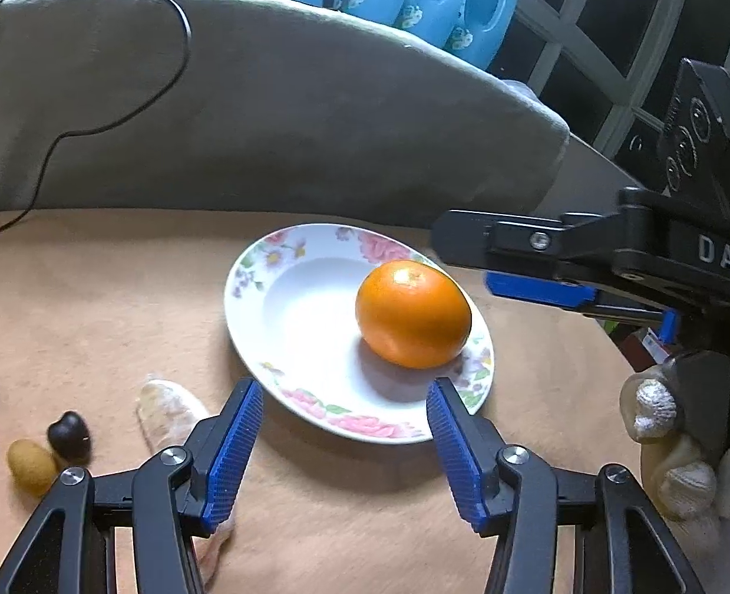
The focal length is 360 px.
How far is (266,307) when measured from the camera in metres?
0.222

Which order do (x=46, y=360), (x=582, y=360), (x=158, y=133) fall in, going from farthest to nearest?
(x=582, y=360)
(x=158, y=133)
(x=46, y=360)

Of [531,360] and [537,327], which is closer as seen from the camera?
[531,360]

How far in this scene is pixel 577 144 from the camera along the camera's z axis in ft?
1.324

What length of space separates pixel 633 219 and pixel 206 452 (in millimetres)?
113

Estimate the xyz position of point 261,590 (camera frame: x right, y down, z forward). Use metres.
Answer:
(-0.042, 0.127, 0.114)

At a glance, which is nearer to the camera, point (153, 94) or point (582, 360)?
point (153, 94)

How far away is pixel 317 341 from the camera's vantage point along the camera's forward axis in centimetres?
22.9

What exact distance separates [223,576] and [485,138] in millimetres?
411

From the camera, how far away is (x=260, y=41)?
0.207 meters

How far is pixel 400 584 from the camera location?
0.439 ft

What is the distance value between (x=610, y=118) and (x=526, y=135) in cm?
171.8

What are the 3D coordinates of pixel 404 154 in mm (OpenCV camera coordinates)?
(39, -136, 327)

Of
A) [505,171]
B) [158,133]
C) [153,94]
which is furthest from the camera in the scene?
[505,171]

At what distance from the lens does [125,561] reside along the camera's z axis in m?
0.099

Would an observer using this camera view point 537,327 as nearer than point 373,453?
No

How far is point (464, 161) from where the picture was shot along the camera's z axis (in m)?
0.356

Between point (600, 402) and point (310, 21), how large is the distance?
1.347 ft

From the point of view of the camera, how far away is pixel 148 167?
24.1cm

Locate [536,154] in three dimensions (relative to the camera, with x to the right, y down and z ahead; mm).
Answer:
(206, -168, 374)

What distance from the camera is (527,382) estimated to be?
0.272 m

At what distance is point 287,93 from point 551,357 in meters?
0.327

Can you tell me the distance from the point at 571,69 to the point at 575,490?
5.560ft
